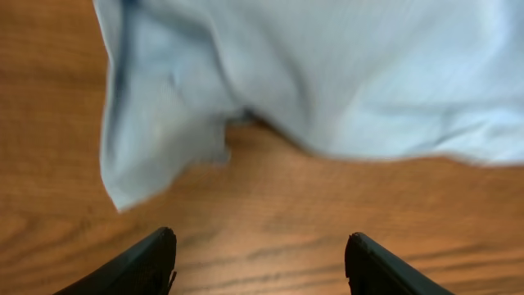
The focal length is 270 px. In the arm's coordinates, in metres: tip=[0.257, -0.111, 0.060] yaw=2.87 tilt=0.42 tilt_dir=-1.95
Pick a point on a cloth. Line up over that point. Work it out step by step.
Cloth: at (381, 78)
Going straight down, the gripper lands at: (256, 197)
Error right in the picture ≈ 0.066 m
Error up in the picture ≈ 0.069 m
Picture right, in the arm's axes = (cos(yaw), sin(yaw)) = (cos(2.87), sin(2.87)) = (-0.963, 0.268)
Picture up, in the arm's axes = (-sin(yaw), cos(yaw)) = (-0.268, -0.963)
Move = error right * picture right + error up * picture up = 0.066 * (-0.963, 0.268) + 0.069 * (-0.268, -0.963) = (-0.082, -0.049) m
New position = tip + move = (0.257, -0.111) + (-0.082, -0.049) = (0.175, -0.160) m
Length of the move = sqrt((-0.082)^2 + (-0.049)^2) = 0.096 m
Lined up before the move (within 0.02 m)? 0.096 >= 0.02, so no
